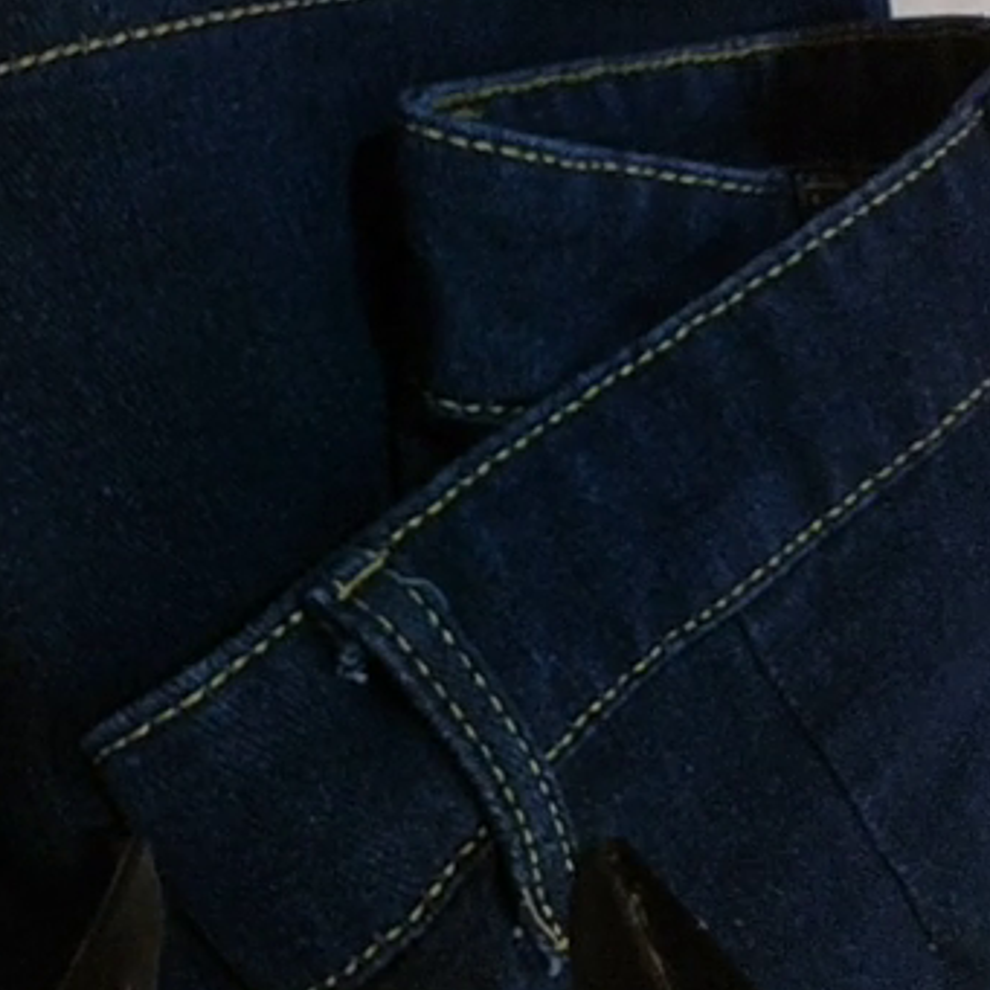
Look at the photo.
Q: How far in the gripper's pointing direction does the denim lie beyond the fingertips?
(a) 5.8 centimetres
(b) 10.7 centimetres
A: (a) 5.8 centimetres
Q: what's the in-plane offset to the denim from the tool tip's line
(a) right 0.2 centimetres and down 2.7 centimetres
(b) right 0.2 centimetres and up 2.7 centimetres
A: (b) right 0.2 centimetres and up 2.7 centimetres
